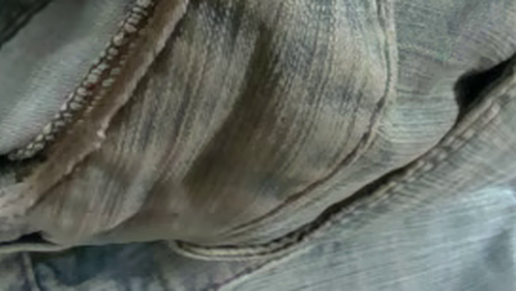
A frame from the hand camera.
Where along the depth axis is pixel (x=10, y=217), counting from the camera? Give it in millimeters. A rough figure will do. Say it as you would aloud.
One hundred twenty-nine millimetres.
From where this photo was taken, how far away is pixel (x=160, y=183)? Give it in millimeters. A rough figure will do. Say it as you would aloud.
One hundred twenty-one millimetres.
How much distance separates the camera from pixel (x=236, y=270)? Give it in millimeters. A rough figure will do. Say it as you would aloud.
Two hundred one millimetres.
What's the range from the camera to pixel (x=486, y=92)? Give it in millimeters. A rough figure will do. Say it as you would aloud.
One hundred fifty-five millimetres.
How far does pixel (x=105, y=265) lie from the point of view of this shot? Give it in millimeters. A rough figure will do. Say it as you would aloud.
One hundred seventy-five millimetres.
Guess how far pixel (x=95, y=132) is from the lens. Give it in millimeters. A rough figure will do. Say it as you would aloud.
One hundred seven millimetres.
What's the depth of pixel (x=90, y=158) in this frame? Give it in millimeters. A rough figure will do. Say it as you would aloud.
One hundred twelve millimetres.
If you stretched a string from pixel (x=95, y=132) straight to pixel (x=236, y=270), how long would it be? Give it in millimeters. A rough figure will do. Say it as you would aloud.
One hundred six millimetres.
